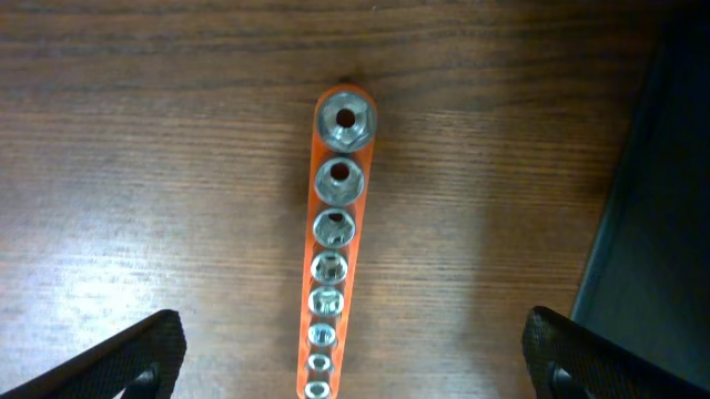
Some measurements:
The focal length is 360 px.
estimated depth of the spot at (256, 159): 0.12 m
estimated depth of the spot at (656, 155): 0.11 m
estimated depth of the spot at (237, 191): 0.12 m
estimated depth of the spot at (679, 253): 0.10 m
